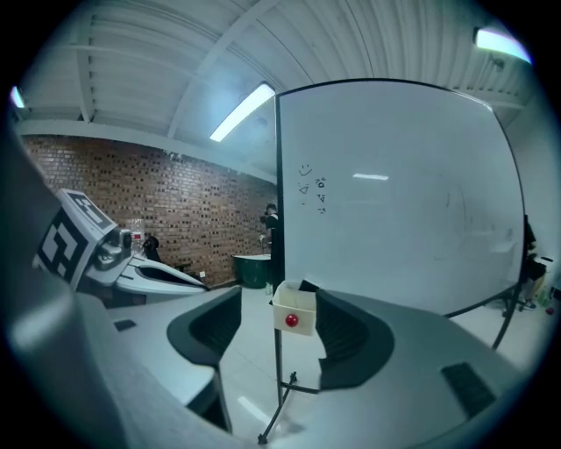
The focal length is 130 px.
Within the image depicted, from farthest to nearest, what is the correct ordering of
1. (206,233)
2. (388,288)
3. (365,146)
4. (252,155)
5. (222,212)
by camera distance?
(252,155), (222,212), (206,233), (365,146), (388,288)

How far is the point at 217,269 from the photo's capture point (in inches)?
91.34

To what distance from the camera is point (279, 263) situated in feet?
1.321

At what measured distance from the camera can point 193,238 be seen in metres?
2.012

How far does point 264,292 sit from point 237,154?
299.7cm

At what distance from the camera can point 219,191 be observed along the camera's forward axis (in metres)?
2.465

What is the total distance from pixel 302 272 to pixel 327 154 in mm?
367

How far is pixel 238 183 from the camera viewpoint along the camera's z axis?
285.2 cm

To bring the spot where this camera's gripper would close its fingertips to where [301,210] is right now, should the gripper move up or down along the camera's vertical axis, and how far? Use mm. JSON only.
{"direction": "up", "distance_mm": 92}

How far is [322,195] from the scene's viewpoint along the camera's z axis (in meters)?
0.371

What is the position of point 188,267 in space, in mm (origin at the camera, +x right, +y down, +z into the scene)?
(-1549, 736, 1888)

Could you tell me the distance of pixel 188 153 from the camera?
1.955m

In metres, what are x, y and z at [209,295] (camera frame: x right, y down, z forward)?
(-0.043, 0.044, 0.069)

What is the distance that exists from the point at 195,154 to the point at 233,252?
2.061m

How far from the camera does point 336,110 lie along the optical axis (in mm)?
359

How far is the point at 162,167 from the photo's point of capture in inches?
63.62

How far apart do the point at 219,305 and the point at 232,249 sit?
278.4cm

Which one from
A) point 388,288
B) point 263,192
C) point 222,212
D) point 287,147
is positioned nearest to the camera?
point 388,288

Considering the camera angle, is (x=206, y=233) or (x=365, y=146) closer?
(x=365, y=146)

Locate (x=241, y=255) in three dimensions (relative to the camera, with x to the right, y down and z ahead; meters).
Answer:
(-0.853, 0.711, 2.774)

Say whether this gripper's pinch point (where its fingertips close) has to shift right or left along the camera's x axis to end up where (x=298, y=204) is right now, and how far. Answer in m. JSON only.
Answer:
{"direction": "right", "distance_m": 0.061}

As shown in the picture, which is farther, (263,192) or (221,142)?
(263,192)

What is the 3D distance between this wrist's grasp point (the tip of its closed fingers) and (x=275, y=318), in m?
0.273

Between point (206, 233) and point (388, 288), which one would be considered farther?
point (206, 233)

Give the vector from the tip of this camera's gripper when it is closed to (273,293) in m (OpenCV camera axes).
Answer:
(-0.015, 0.178, 0.297)

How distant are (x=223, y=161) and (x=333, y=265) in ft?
9.694

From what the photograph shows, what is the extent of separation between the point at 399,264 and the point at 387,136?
38.6 cm
